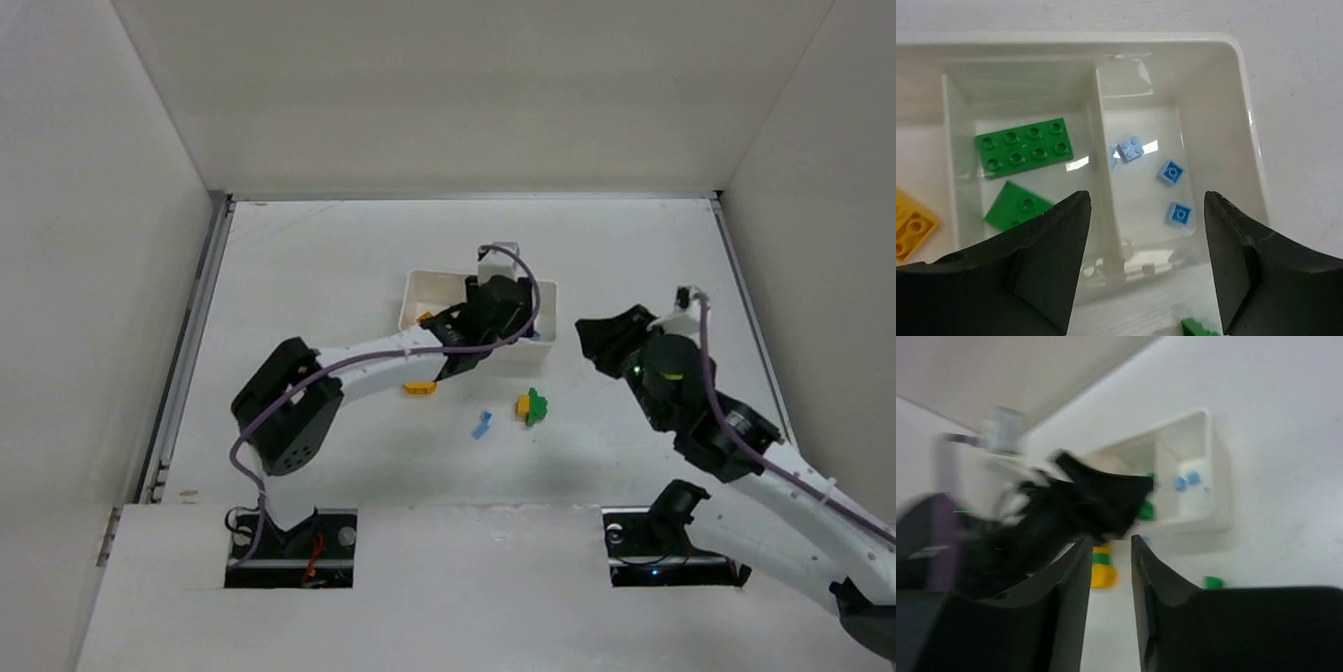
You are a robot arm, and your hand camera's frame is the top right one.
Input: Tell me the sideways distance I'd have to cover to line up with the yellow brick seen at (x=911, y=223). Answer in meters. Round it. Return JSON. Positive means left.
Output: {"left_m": 0.16}
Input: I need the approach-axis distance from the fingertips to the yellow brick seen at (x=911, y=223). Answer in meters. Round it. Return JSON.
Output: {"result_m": 0.02}
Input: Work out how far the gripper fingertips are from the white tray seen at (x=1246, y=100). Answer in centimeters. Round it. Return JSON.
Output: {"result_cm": 9}
